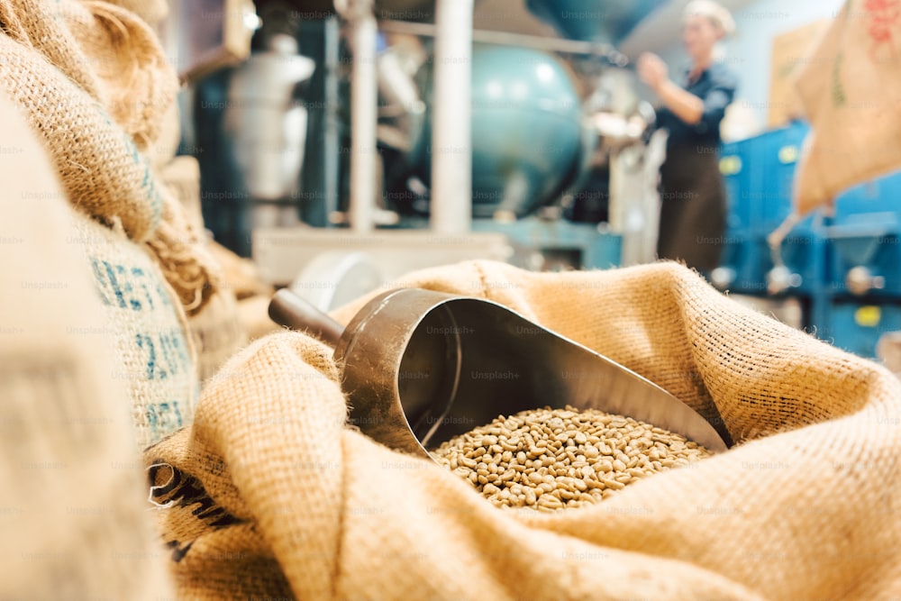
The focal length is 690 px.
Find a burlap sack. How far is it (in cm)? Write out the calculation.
Position in the image: (140, 330)
Edges: (89, 218), (177, 427)
Apparent size = √((177 − 89)² + (427 − 218)²) = 227 px
Real size ≈ 27.5 cm
Depth = focal length × real size / apparent size = 690 × 27.5 / 227 = 83.6 cm
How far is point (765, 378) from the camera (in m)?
0.752
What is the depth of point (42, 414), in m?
0.495
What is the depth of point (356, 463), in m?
0.611
